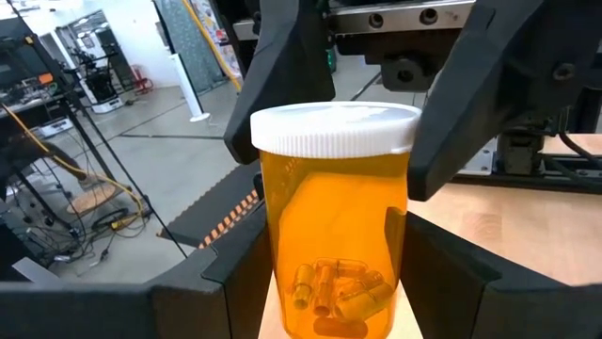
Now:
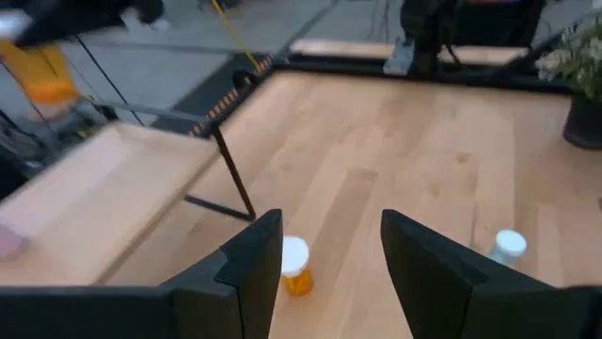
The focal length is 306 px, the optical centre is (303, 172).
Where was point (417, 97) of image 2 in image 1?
[514, 207]
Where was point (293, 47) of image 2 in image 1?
hidden
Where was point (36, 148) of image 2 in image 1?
[70, 240]
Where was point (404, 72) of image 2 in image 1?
[488, 170]
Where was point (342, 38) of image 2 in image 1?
hidden
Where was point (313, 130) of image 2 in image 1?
hidden
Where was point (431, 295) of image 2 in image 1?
on the gripper
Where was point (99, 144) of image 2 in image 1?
out of view
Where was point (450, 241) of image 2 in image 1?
on the gripper
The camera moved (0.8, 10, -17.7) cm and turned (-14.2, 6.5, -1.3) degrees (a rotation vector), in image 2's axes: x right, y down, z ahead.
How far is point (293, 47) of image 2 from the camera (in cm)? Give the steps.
Same point in image 1: hidden, so can't triangulate
Estimated depth: about 86.3 cm
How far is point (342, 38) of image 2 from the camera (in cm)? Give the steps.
Same point in image 1: hidden, so can't triangulate
Estimated depth: about 287.0 cm
